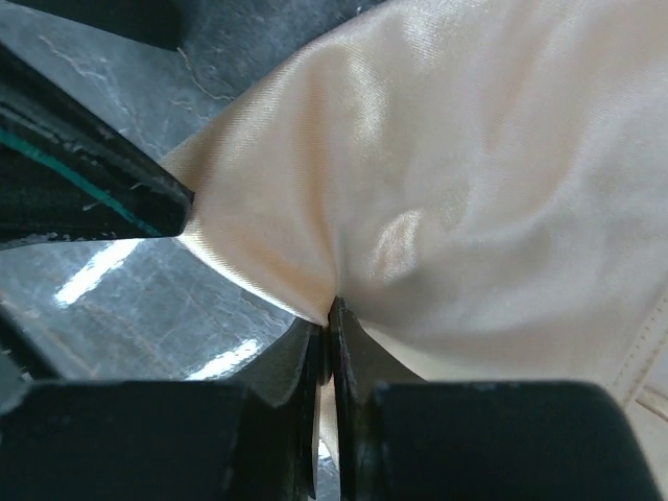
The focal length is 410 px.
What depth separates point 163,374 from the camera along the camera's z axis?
0.19 metres

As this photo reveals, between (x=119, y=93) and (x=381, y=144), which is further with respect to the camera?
(x=119, y=93)

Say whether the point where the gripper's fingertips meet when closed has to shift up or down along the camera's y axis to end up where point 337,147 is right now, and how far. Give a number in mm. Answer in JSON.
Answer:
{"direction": "up", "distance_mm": 53}

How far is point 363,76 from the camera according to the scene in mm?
121

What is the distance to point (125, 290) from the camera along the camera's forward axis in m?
0.18

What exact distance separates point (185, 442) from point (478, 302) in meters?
0.12

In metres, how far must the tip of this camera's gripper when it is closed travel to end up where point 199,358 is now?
0.07

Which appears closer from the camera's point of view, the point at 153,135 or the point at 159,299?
the point at 153,135

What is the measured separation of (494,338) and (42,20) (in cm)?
19.8

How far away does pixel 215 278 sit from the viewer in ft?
0.54

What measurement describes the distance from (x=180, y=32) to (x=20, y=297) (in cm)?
15.4

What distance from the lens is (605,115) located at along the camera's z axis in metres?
0.11

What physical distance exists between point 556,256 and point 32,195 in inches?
5.34

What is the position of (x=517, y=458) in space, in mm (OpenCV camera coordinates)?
(14, 16, 30)

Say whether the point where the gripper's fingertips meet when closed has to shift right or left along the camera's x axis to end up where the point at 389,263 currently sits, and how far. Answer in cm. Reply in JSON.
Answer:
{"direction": "right", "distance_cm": 2.1}

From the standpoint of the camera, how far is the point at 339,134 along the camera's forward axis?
4.96 inches

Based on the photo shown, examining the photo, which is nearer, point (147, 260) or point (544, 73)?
point (544, 73)

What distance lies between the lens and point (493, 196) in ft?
0.41

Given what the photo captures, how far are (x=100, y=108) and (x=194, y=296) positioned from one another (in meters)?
0.08

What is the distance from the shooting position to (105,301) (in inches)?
7.28

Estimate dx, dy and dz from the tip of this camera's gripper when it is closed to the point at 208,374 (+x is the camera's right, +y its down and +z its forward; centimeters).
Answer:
(-5.4, 3.4, 3.4)

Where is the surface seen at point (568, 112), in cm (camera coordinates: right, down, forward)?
(6.7, -4.0, 11.5)

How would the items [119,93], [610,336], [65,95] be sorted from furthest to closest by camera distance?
[119,93] > [610,336] > [65,95]

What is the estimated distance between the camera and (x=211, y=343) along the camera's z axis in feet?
0.58

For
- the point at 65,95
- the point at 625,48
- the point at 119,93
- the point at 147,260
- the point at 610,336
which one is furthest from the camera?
the point at 147,260

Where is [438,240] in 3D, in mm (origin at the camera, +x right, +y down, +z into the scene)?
(35, -4, 133)

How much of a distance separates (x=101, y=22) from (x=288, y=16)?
58mm
